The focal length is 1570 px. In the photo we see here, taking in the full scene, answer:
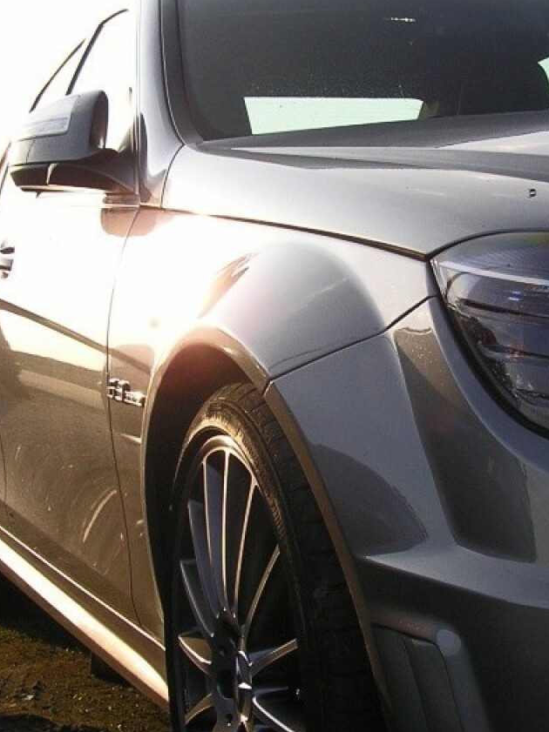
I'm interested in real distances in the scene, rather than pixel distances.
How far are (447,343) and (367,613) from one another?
1.02ft

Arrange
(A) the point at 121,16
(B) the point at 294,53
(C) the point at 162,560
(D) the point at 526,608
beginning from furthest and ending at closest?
(A) the point at 121,16, (B) the point at 294,53, (C) the point at 162,560, (D) the point at 526,608

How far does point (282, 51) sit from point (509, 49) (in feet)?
1.49

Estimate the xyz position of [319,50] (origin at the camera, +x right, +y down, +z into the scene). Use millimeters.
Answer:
(85, -595, 2969)

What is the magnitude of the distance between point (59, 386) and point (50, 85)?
1.47 m

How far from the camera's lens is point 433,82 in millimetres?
2931

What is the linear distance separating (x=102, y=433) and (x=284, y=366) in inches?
33.9

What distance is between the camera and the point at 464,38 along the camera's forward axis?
10.00 ft

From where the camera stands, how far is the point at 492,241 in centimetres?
170

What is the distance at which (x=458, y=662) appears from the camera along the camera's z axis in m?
1.58

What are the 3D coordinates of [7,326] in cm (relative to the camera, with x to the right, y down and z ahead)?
(-58, -9, 350)

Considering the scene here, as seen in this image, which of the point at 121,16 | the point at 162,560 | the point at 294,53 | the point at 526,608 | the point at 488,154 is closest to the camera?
the point at 526,608

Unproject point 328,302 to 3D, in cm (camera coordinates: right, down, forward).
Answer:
(6, -8, 187)

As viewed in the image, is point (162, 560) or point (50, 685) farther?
point (50, 685)

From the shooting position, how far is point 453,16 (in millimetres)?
3116

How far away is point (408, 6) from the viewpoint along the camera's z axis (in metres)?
3.13

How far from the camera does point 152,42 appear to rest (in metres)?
2.99

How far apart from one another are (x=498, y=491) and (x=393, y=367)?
22cm

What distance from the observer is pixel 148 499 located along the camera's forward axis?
97.6 inches

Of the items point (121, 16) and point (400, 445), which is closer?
point (400, 445)

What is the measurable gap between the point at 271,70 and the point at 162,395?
825 mm

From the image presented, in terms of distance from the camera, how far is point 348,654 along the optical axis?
178 centimetres

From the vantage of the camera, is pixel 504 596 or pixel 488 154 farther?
pixel 488 154
